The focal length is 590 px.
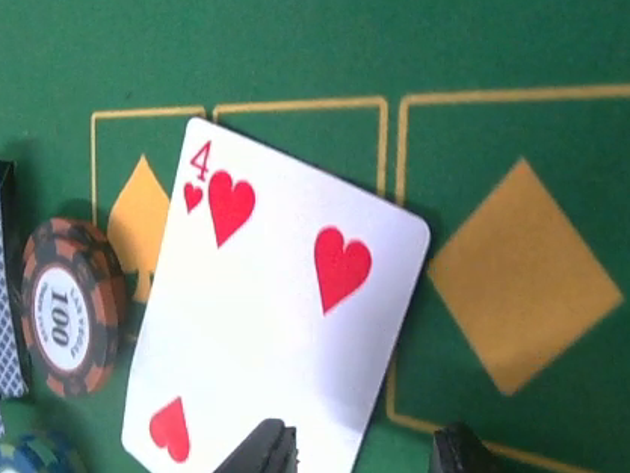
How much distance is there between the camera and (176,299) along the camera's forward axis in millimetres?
134

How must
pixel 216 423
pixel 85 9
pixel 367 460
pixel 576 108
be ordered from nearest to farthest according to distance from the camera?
pixel 576 108 < pixel 367 460 < pixel 216 423 < pixel 85 9

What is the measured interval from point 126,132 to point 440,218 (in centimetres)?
8.5

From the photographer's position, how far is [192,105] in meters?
0.129

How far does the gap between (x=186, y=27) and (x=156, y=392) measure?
3.22 inches

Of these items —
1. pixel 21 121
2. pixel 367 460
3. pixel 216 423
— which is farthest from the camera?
pixel 21 121

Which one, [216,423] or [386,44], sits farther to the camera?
[216,423]

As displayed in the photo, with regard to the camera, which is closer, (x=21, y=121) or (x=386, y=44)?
(x=386, y=44)

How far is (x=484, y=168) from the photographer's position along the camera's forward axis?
0.088 metres

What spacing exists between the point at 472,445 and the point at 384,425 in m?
0.025

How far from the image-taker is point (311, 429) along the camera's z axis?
11.2 centimetres

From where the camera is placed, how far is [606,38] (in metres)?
0.076

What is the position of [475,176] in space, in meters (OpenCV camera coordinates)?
(0.024, -0.009, 0.089)

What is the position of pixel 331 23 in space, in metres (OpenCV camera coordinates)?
(0.003, -0.037, 0.104)

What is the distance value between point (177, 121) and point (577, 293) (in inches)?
3.56

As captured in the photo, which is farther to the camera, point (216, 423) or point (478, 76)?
point (216, 423)

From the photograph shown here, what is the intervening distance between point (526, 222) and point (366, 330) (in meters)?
0.034

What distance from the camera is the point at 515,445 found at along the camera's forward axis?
87mm

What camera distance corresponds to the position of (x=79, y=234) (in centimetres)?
14.9

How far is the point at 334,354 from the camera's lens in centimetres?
10.7

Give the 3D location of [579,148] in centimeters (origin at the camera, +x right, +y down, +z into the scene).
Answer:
(3.6, -1.2, 7.9)

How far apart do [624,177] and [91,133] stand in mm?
126

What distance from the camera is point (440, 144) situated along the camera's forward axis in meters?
0.092
